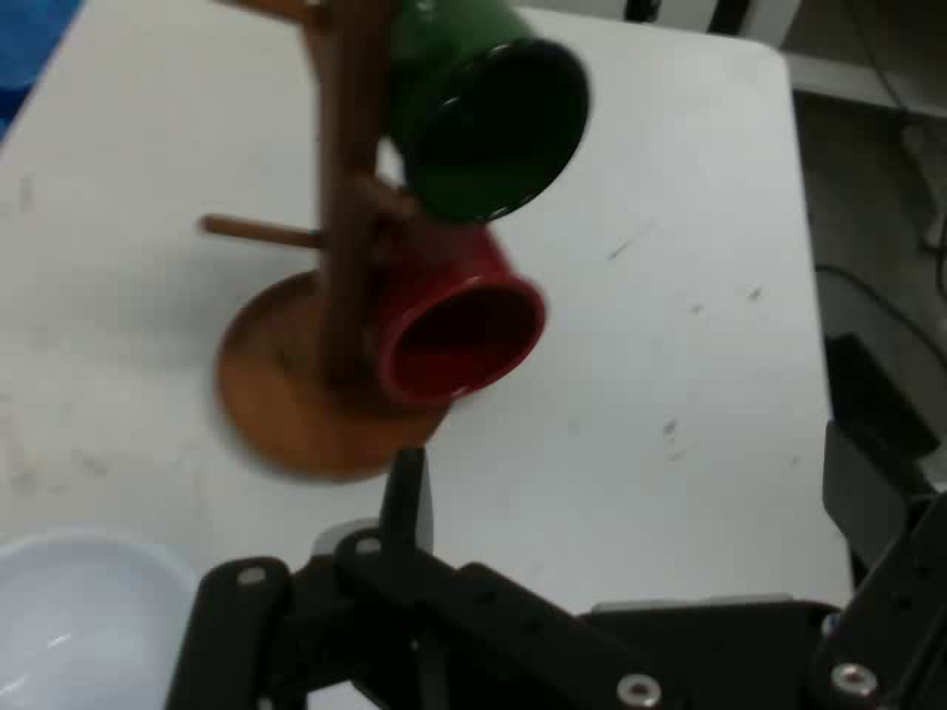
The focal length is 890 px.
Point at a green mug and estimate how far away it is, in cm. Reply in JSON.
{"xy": [489, 117], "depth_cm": 41.7}
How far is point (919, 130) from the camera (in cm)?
148.8
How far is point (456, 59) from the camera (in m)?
0.333
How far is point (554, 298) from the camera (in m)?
0.613
